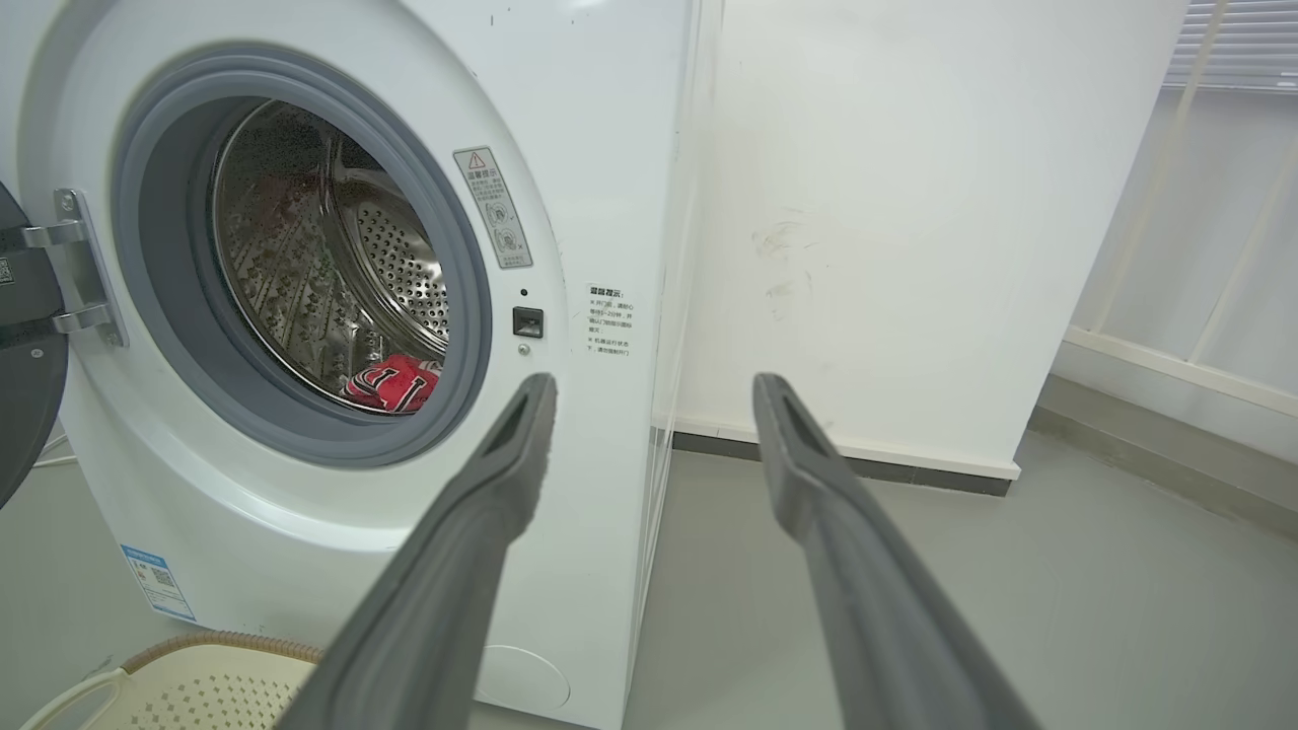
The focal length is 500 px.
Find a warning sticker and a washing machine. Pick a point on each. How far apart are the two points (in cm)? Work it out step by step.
Warning sticker: pixel (475, 160), depth ≈ 33.0 cm
Washing machine: pixel (349, 209), depth ≈ 76.4 cm
Gap across the image ≈ 35.7 cm
Depth gap = 76.4 − 33.0 = 43.4 cm
Straight-line distance = √(gap across the image² + depth gap²) = √(35.7² + 43.4²) = 56.2 cm
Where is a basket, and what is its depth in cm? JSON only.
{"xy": [214, 680], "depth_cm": 47.1}
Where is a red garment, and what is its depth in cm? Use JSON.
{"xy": [393, 383], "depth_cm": 52.1}
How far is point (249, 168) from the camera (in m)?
0.508
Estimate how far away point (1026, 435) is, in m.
1.216
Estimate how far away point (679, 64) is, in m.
0.275
